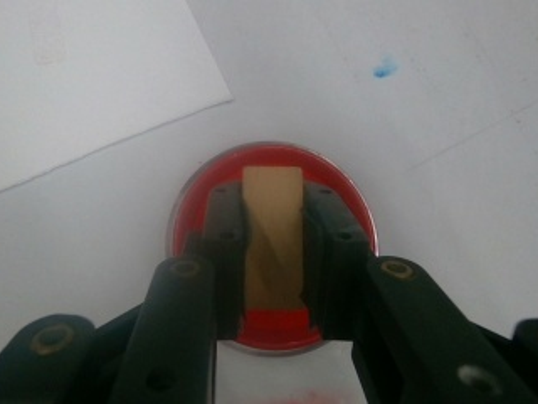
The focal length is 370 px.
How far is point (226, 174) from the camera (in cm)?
14.0
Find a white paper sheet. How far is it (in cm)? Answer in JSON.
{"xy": [26, 79], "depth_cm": 15.4}
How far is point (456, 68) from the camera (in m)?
0.174
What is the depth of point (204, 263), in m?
0.074
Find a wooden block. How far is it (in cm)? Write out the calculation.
Location: (271, 182)
Edges: (272, 167), (273, 308)
Size in the image = √((273 - 272)² + (308 - 167)²) = 141 px
True size ≈ 3.7 cm
Distance = focal length · true size / size in the image = 370 · 3.7 / 141 = 9.7 cm
